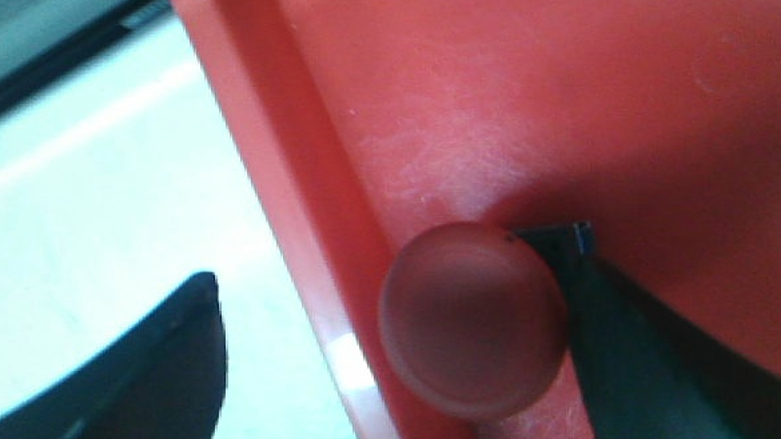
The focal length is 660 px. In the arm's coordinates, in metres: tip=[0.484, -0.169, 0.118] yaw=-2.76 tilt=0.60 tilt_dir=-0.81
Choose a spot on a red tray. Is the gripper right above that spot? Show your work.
Red tray: at (506, 27)
Going straight down, the gripper lands at: (414, 312)
Error right in the picture ~ 0.014 m
Error up in the picture ~ 0.083 m
Picture right, in the arm's axes = (cos(yaw), sin(yaw)) = (cos(-2.76), sin(-2.76)) = (-0.928, -0.372)
Picture up, in the arm's axes = (-sin(yaw), cos(yaw)) = (0.372, -0.928)
Move = error right * picture right + error up * picture up = 0.014 * (-0.928, -0.372) + 0.083 * (0.372, -0.928) = (0.018, -0.082) m
Target = tip + move = (0.484, -0.169) + (0.018, -0.082) = (0.502, -0.251) m
Distance to move = sqrt(0.018**2 + (-0.082)**2) = 0.084 m
Lined up (within 0.02 m)? 0.084 >= 0.02, so no
